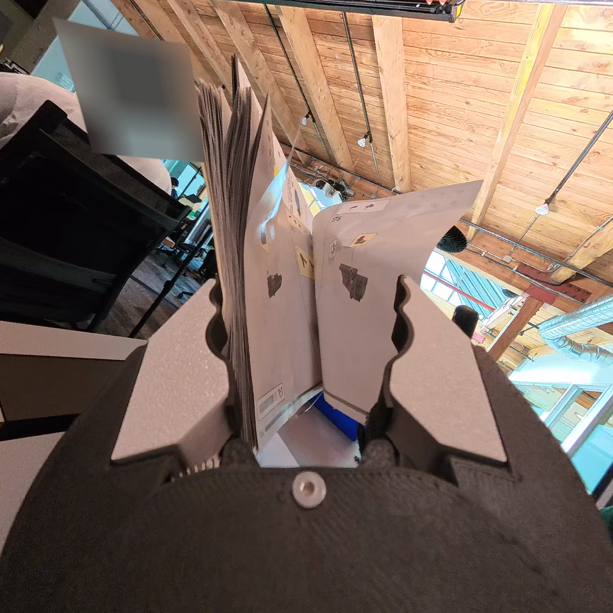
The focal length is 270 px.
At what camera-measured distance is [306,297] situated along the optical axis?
0.233 meters

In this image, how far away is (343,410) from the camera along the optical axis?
7.77 inches

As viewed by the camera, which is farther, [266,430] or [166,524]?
[266,430]

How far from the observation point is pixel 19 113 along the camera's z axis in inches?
29.12

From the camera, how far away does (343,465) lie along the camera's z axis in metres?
0.582

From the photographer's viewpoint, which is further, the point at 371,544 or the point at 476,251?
the point at 476,251

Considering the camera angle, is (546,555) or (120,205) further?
(120,205)

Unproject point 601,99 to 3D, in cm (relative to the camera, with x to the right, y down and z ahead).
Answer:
(222.8, -156.9, 197.5)

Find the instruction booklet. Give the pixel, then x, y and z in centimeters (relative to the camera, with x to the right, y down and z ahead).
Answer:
(284, 329), at (-1.4, 1.4, 17.7)

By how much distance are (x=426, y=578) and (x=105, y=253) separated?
119.0 centimetres

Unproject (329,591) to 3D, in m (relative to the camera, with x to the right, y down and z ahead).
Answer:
(0.003, 0.041, 0.039)

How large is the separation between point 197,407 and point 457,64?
11.560 feet

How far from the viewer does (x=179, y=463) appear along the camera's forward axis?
6.2cm

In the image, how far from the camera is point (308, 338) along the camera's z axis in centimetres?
21.9

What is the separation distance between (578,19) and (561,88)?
18.47 inches

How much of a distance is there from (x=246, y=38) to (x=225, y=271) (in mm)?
5321

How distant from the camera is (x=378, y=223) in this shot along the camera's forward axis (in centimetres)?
21.0

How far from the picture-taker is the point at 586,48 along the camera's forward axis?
1795mm
